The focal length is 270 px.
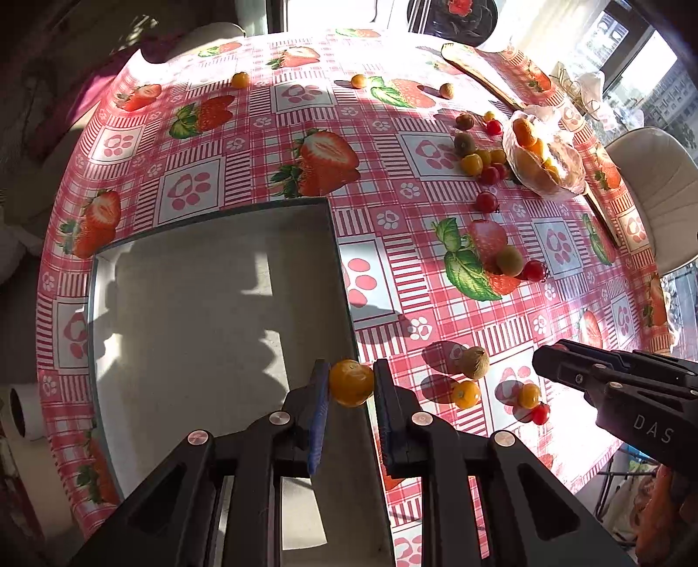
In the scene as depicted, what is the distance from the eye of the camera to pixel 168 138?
8.90 inches

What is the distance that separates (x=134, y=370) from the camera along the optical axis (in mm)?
165

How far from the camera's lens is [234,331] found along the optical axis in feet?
0.605

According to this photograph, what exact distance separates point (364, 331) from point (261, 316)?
0.077m

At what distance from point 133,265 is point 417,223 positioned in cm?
26.2

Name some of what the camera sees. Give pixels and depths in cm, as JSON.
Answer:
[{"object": "red cherry tomato", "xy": [541, 413], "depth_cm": 18.3}, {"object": "small round orange citrus fruit", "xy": [351, 383], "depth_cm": 11.1}, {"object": "shallow grey rectangular tray", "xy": [209, 284], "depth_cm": 19.1}, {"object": "brown kiwi-like fruit", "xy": [474, 362], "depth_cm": 18.2}]

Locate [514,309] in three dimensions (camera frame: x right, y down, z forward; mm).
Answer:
(153, 11, 219)

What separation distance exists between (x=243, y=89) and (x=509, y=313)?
1.338ft

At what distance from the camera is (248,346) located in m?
0.183

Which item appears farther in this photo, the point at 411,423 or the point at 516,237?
the point at 516,237

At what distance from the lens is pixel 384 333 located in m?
0.201

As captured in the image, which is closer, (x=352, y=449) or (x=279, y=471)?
(x=279, y=471)

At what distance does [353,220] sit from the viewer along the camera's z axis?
0.220 metres

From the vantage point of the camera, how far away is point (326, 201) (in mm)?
180

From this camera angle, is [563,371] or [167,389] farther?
[167,389]

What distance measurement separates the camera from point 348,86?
27.0 cm

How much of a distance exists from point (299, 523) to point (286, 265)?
0.206 metres

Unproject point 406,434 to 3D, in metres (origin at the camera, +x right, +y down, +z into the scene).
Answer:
(0.017, 0.041, 0.072)
